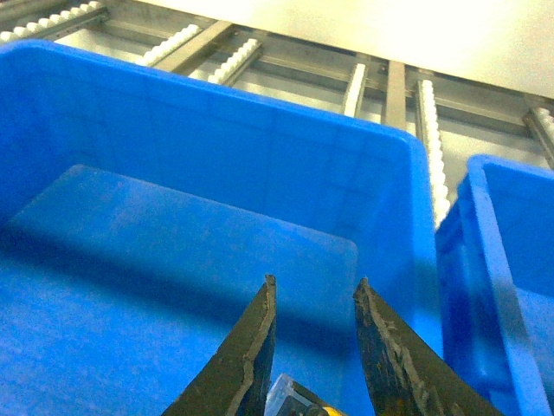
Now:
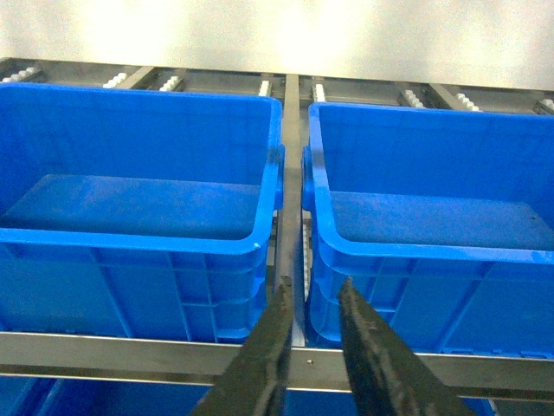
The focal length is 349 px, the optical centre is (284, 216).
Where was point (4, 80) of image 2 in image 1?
[60, 13]
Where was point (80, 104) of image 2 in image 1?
[126, 88]
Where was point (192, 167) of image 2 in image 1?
[262, 197]
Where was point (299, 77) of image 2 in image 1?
[405, 67]
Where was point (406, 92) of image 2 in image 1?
[539, 111]
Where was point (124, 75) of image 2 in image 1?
[195, 28]
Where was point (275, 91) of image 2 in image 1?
[371, 79]
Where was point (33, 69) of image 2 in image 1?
[96, 4]
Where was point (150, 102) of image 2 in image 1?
[223, 104]
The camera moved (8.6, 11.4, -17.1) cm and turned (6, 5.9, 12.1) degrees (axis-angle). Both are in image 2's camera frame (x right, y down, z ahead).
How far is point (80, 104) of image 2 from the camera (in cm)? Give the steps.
Same point in image 1: (126, 88)
Lens distortion: small
Corrected for the turn = (126, 88) rotated by (-6, -5.9, -12.1) degrees = (65, 162)
Shift in y = 162 − 104 = 58 px
Pixels from centre = 162 − 216 = -54 px
Depth = (focal length × move down − pixels from centre × move ahead) ÷ shift = (349 × 11.4 − (-54) × (-17.1)) ÷ 58 = (3978.6 − 923.4) ÷ 58 = 3055.2 ÷ 58 = 52.7 cm
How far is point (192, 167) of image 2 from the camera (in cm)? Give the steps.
Same point in image 1: (262, 197)
Lens distortion: small
Corrected for the turn = (262, 197) rotated by (-6, -5.9, -12.1) degrees = (226, 242)
Shift in y = 242 − 167 = 75 px
Pixels from centre = 242 − 216 = 26 px
Depth = (focal length × move down − pixels from centre × move ahead) ÷ shift = (349 × 11.4 − 26 × (-17.1)) ÷ 75 = (3978.6 − (-444.6)) ÷ 75 = 4423.2 ÷ 75 = 59.0 cm
